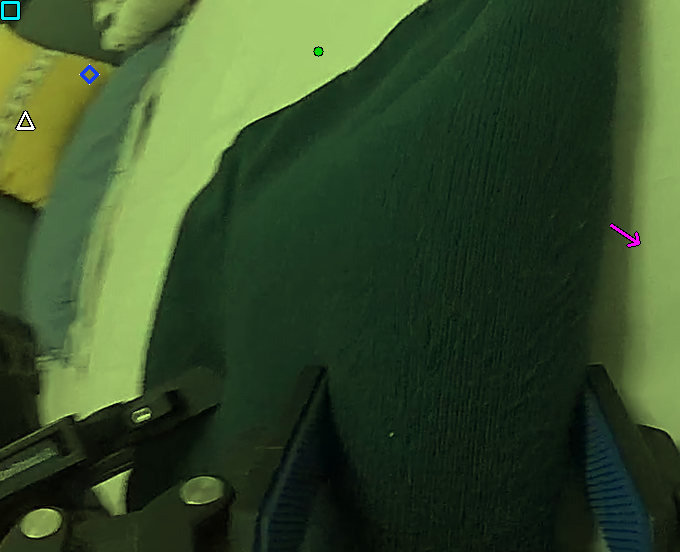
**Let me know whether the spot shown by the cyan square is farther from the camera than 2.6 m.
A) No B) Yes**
A

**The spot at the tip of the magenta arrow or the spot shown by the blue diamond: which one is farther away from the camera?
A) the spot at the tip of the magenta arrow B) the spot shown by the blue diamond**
B

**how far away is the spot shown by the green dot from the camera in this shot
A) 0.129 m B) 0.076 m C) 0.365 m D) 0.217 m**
C

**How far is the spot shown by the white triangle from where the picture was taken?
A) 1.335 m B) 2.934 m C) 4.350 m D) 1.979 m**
A

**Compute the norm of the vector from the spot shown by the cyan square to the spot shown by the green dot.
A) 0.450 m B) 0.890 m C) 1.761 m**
C

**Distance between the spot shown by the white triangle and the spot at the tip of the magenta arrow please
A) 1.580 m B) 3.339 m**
A

